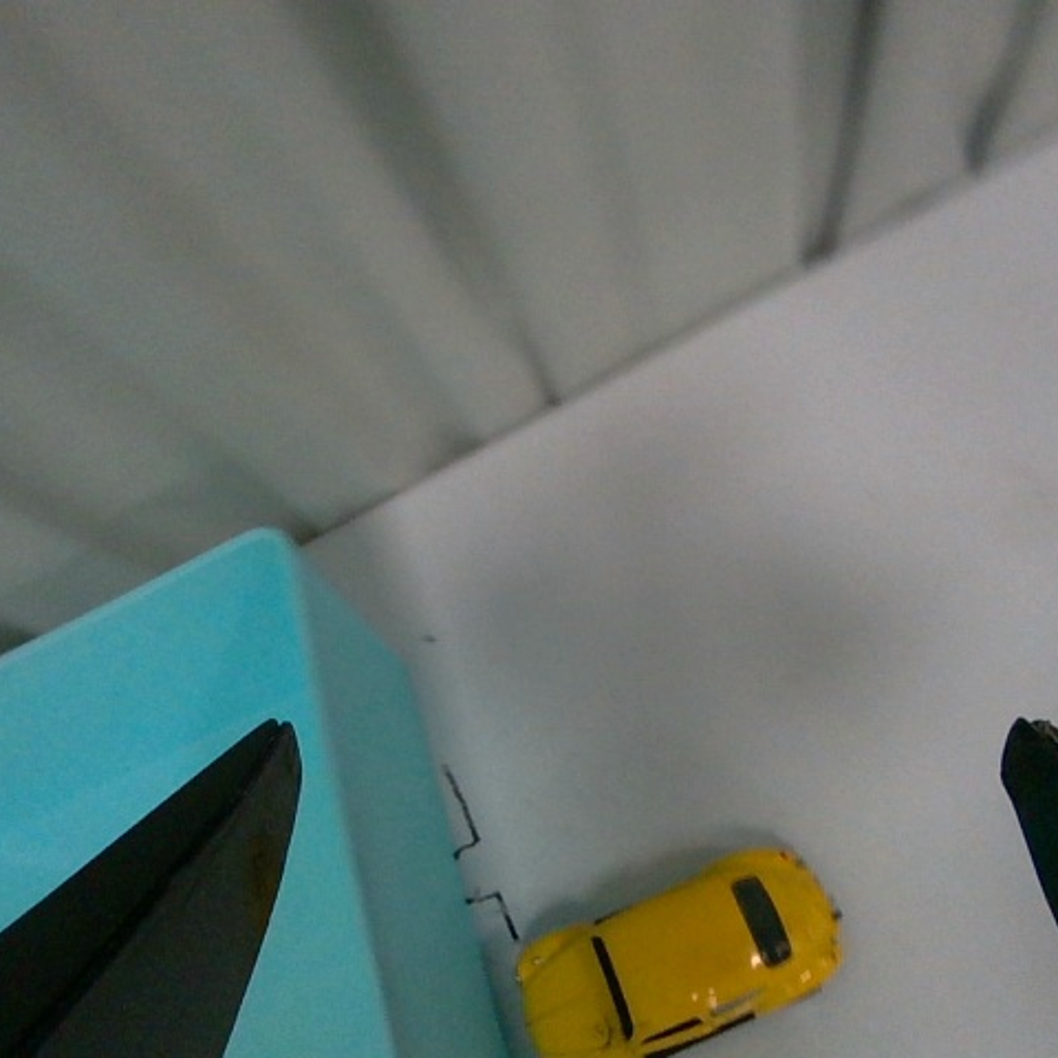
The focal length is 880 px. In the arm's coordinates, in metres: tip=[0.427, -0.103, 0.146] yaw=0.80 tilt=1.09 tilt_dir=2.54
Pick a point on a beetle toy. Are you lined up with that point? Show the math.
Beetle toy: pixel (679, 953)
Going straight down, the gripper lands at: (772, 937)
Error right in the picture ≈ -0.027 m
Error up in the picture ≈ -0.005 m
Picture right, in the arm's axes = (cos(yaw), sin(yaw)) = (cos(0.80), sin(0.80)) = (0.697, 0.717)
Picture up, in the arm's axes = (-sin(yaw), cos(yaw)) = (-0.717, 0.697)
Move = error right * picture right + error up * picture up = -0.027 * (0.697, 0.717) + (-0.005) * (-0.717, 0.697) = (-0.015, -0.023) m
Target = tip + move = (0.427, -0.103) + (-0.015, -0.023) = (0.412, -0.126) m
Distance to move = sqrt((-0.015)^2 + (-0.023)^2) = 0.027 m
Lined up (within 0.02 m)? 0.027 >= 0.02, so no
